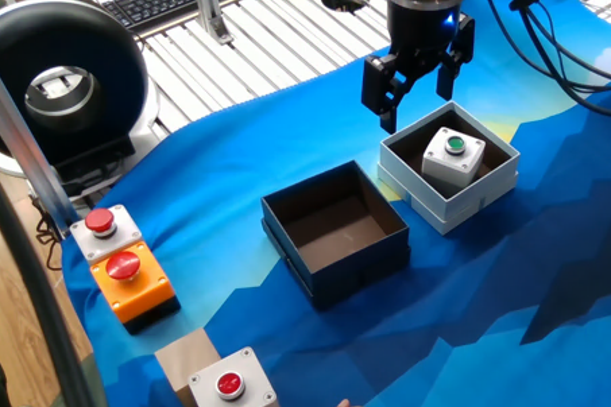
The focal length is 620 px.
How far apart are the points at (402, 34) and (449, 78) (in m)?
0.122
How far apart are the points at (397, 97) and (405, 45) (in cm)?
6.1
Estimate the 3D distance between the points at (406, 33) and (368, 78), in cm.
6.3
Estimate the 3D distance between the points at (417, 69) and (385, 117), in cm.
6.7
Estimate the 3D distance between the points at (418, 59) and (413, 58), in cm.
0.6
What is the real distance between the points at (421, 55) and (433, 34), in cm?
3.9
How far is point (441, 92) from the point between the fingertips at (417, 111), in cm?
4.3
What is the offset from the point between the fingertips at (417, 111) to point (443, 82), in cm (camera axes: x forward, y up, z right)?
0.5, 3.5, 3.1
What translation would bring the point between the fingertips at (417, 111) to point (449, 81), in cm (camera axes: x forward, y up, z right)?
-0.6, 3.4, 3.8
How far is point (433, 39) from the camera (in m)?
0.627
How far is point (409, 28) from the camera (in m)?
0.621
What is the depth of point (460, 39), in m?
0.710
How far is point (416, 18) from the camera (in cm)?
60.8
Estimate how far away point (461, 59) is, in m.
0.729
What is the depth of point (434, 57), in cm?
68.4
